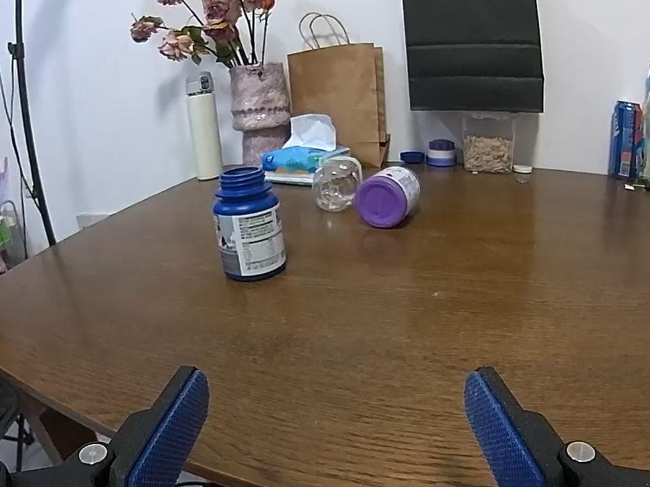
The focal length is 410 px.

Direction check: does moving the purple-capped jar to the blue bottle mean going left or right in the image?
Left

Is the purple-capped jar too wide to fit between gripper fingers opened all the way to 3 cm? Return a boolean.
True

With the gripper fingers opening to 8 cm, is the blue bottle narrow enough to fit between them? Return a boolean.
True

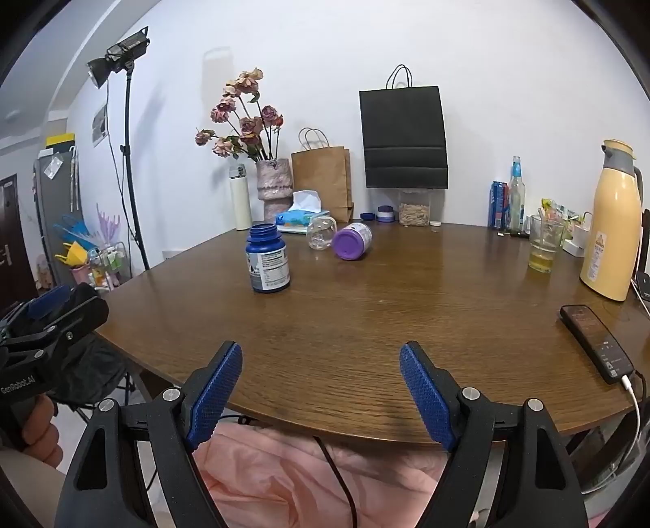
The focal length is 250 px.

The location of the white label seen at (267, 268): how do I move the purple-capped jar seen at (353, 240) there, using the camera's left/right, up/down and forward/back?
Left by 14 cm / down by 6 cm / back by 10 cm

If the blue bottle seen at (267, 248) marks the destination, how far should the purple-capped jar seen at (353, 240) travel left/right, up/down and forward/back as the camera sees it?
Left by 14 cm / down by 3 cm / back by 11 cm

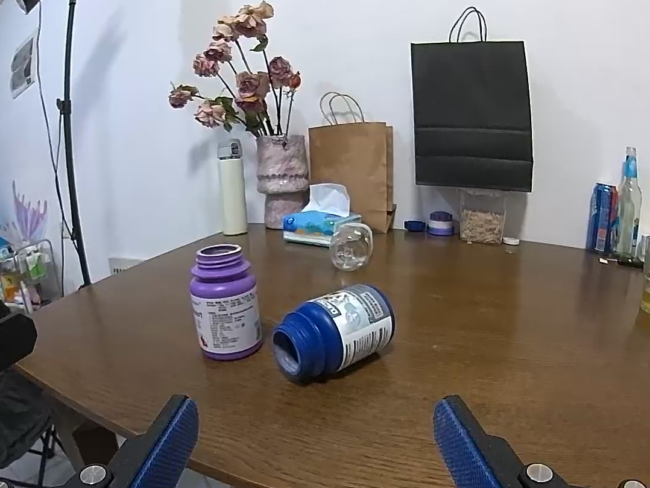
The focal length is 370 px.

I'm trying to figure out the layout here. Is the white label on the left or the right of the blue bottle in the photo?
Left

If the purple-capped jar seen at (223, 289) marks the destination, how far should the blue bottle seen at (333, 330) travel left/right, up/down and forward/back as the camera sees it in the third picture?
Left by 9 cm / up by 3 cm / forward by 3 cm

